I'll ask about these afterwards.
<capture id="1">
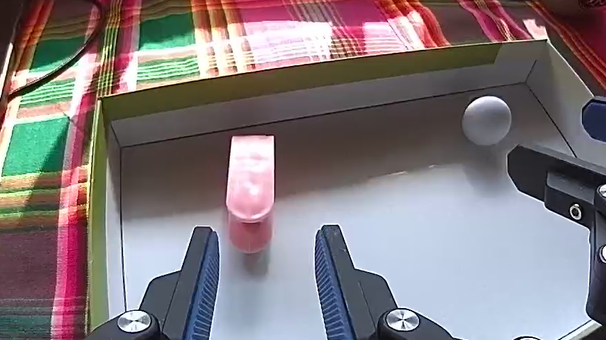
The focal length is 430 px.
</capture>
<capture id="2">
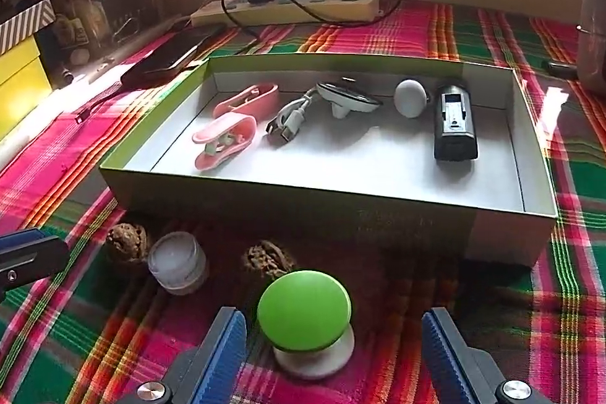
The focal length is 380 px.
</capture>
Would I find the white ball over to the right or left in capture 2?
right
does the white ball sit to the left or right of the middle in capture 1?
right
